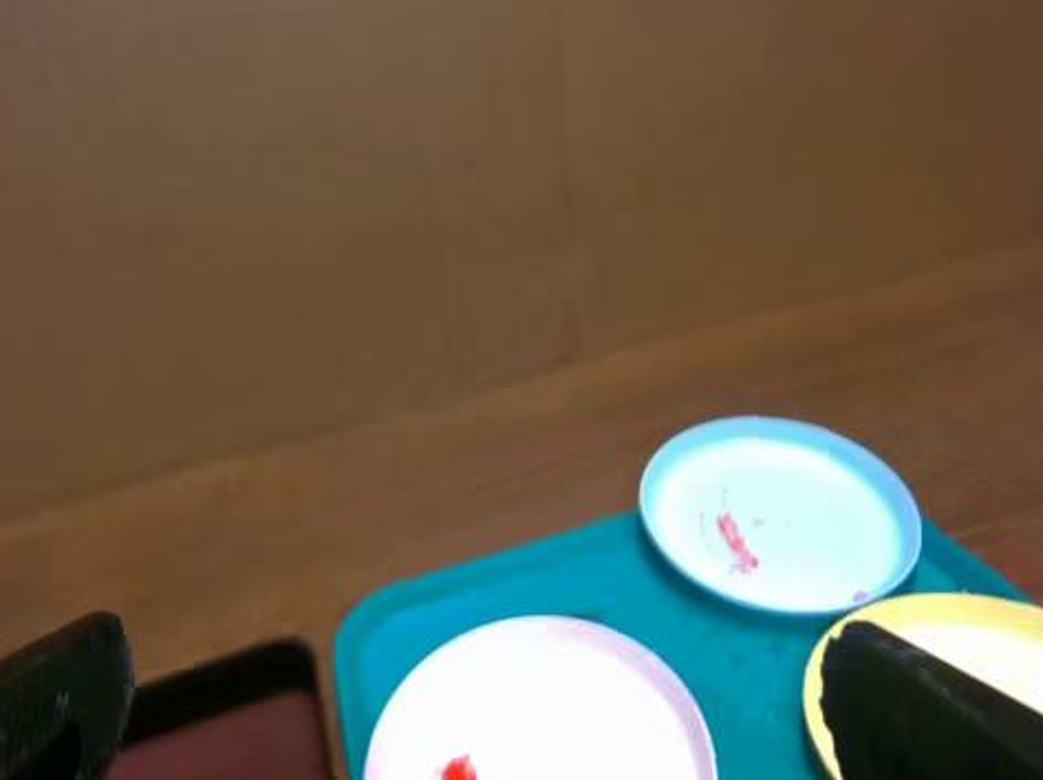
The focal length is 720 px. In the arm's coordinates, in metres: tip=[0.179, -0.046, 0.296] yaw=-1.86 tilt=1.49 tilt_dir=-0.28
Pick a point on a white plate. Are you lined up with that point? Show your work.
White plate: pixel (543, 697)
Where the gripper would land if lowered vertically: below the picture
Error right in the picture ≈ 0.005 m
Error up in the picture ≈ 0.217 m
Picture right, in the arm's axes = (cos(yaw), sin(yaw)) = (cos(-1.86), sin(-1.86)) = (-0.285, -0.958)
Picture up, in the arm's axes = (-sin(yaw), cos(yaw)) = (0.958, -0.285)
Move = error right × picture right + error up × picture up = 0.005 × (-0.285, -0.958) + 0.217 × (0.958, -0.285) = (0.206, -0.067) m
New position = tip + move = (0.179, -0.046) + (0.206, -0.067) = (0.385, -0.113) m
Distance to move = √(0.206² + (-0.067)²) = 0.217 m
Lined up (within 0.02 m)? 0.217 ≥ 0.02, so no
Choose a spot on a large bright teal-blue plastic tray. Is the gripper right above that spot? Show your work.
Large bright teal-blue plastic tray: pixel (592, 573)
Where the gripper would land if lowered vertically: below the picture
Error right in the picture ≈ 0.047 m
Error up in the picture ≈ 0.318 m
Picture right, in the arm's axes = (cos(yaw), sin(yaw)) = (cos(-1.86), sin(-1.86)) = (-0.285, -0.958)
Picture up, in the arm's axes = (-sin(yaw), cos(yaw)) = (0.958, -0.285)
Move = error right × picture right + error up × picture up = 0.047 × (-0.285, -0.958) + 0.318 × (0.958, -0.285) = (0.291, -0.136) m
New position = tip + move = (0.179, -0.046) + (0.291, -0.136) = (0.470, -0.182) m
Distance to move = √(0.291² + (-0.136)²) = 0.321 m
Lined up (within 0.02 m)? 0.321 ≥ 0.02, so no
